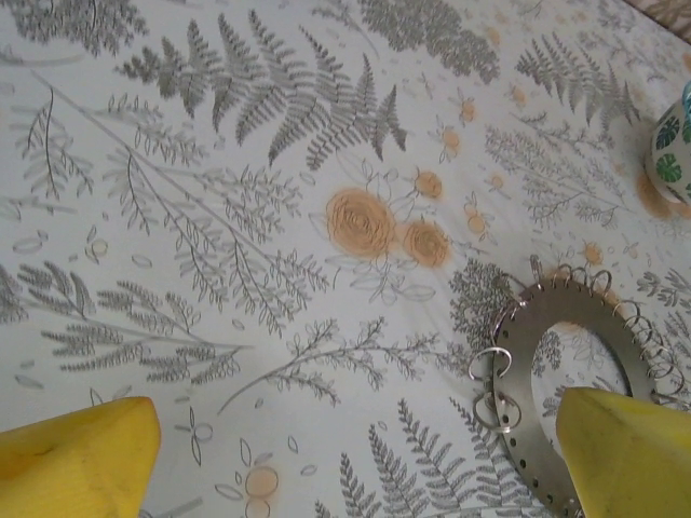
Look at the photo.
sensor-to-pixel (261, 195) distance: 20.6 cm
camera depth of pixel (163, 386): 16.2 cm
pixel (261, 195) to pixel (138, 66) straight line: 8.6 cm
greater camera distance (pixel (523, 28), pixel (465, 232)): pixel (523, 28)
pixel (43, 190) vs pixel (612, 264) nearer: pixel (43, 190)
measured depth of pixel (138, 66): 20.2 cm
